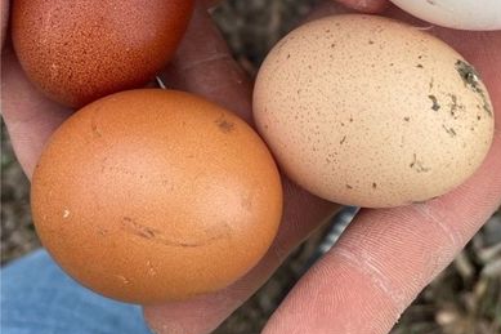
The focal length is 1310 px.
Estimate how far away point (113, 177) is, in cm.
27.4
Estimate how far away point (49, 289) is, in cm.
37.6
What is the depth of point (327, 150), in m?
0.285
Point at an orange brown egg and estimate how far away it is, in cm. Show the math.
Position in the image: (155, 195)
Endpoints: (31, 195), (281, 197)
Size in the image = √((281 - 31)² + (197 - 195)²) = 250 px
True size ≈ 5.3 cm
Depth = focal length × true size / size in the image = 1310 × 5.3 / 250 = 27.8 cm
